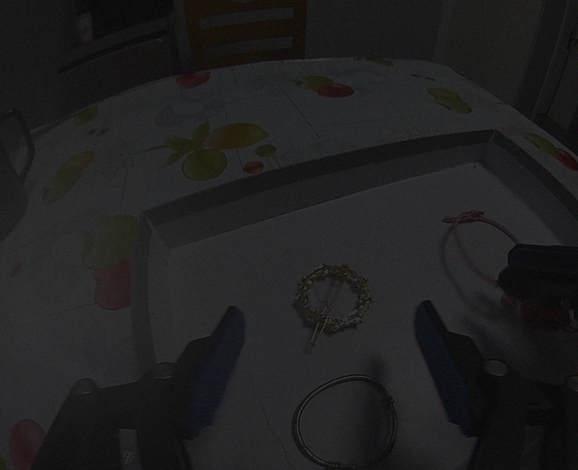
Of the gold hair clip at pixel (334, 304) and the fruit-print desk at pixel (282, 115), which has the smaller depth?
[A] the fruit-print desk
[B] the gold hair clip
[B]
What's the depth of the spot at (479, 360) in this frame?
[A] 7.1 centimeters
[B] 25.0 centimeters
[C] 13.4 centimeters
[A]
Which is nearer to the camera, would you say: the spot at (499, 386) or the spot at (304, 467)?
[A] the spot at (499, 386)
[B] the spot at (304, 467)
[A]
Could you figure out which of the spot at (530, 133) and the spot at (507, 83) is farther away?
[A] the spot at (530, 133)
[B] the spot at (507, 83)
[B]
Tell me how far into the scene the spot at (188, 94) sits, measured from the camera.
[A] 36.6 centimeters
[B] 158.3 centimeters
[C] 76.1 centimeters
[A]
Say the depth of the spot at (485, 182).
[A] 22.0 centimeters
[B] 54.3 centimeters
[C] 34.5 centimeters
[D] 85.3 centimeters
[A]
